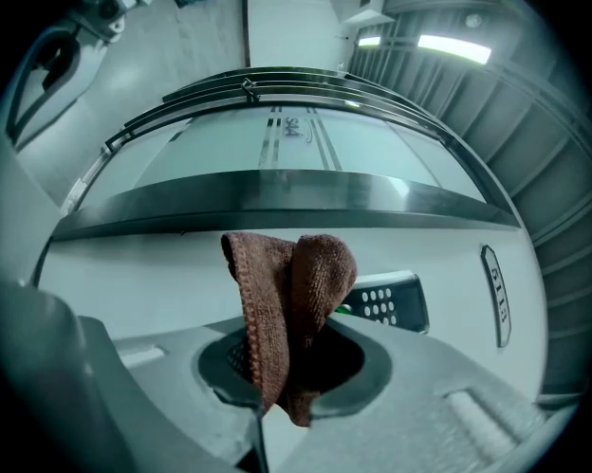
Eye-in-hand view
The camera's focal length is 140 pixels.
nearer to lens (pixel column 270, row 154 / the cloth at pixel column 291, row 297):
the cloth at pixel column 291, row 297
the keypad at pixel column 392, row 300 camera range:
123 millimeters
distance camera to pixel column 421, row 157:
474 millimeters
